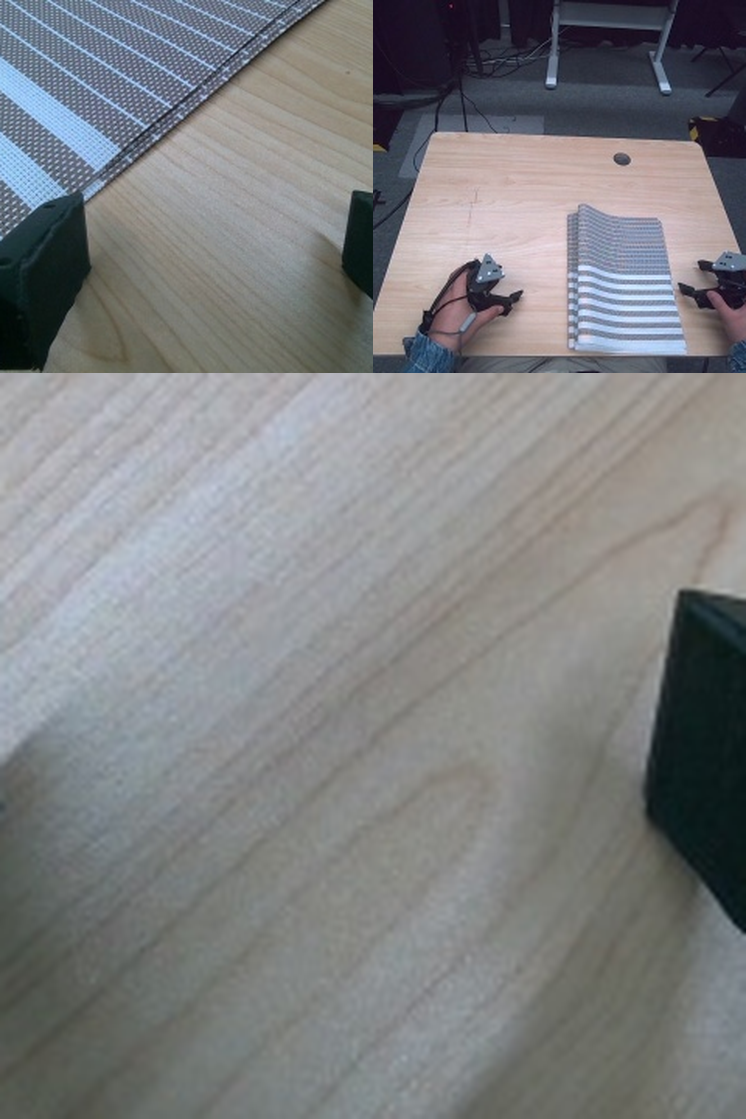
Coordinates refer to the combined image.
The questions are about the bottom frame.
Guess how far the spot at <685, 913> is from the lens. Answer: 113 millimetres
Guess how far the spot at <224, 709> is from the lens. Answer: 114 millimetres
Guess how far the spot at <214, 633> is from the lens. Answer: 118 millimetres
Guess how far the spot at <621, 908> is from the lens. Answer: 112 millimetres
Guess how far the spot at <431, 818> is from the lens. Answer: 113 millimetres
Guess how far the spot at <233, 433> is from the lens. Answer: 128 millimetres
